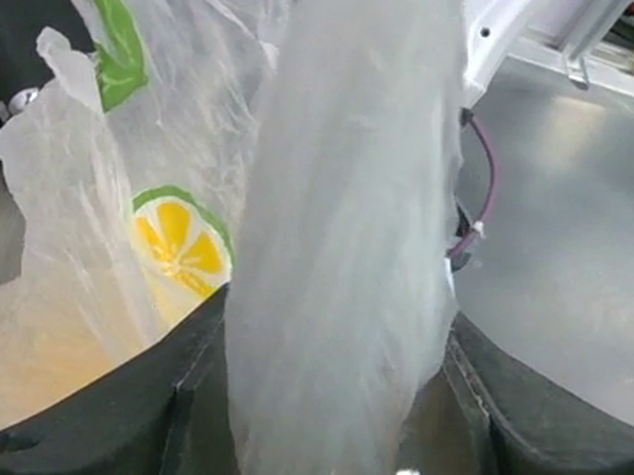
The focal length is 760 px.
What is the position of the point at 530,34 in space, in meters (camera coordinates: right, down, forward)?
(0.235, -0.223, 0.821)

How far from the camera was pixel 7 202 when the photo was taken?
49.6 centimetres

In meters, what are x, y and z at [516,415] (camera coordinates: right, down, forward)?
(0.021, 0.019, 0.081)

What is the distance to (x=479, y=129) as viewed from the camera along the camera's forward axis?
0.67m

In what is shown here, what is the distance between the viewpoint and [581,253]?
647 millimetres

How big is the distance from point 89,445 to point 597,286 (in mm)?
613

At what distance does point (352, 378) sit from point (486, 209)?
53.6 cm

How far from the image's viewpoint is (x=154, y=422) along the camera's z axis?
8.0cm

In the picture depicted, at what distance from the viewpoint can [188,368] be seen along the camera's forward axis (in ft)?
0.32

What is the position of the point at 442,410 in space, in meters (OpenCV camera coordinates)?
(0.017, 0.023, 0.102)

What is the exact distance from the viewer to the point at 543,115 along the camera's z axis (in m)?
0.74

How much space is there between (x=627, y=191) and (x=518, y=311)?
0.22m

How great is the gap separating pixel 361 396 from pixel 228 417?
2.1cm

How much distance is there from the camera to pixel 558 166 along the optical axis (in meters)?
0.70

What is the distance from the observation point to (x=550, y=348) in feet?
1.88

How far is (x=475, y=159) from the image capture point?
26.34 inches
